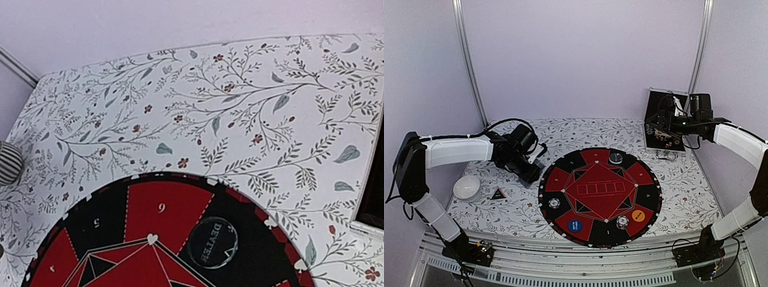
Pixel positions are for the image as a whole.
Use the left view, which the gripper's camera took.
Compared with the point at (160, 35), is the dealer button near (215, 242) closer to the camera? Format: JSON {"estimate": true}
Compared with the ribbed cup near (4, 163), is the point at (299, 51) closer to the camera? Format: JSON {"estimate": true}
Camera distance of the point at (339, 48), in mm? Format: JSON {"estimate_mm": 400}
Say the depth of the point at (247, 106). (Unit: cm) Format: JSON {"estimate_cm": 42.8}
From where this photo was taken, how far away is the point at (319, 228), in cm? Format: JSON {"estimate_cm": 30.0}
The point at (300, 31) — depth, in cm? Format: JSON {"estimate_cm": 43.9}
